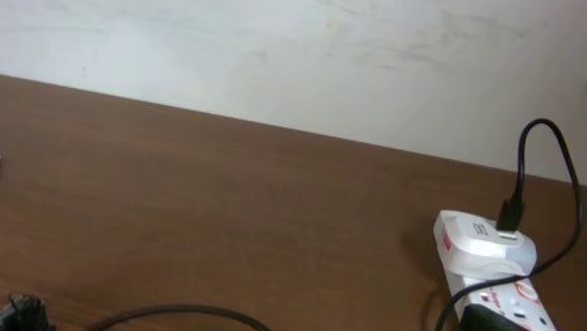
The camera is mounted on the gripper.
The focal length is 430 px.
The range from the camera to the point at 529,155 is 0.621m.
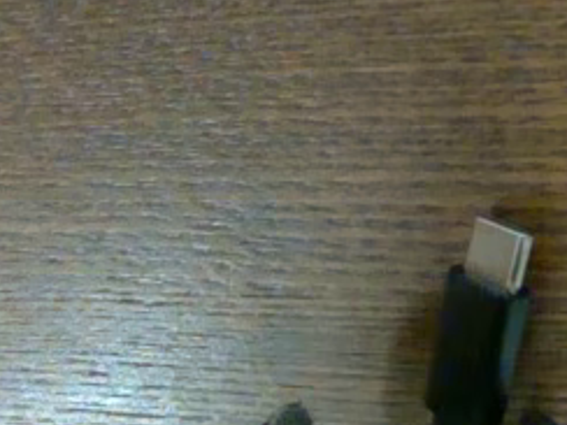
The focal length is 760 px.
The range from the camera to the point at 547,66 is 0.085m.
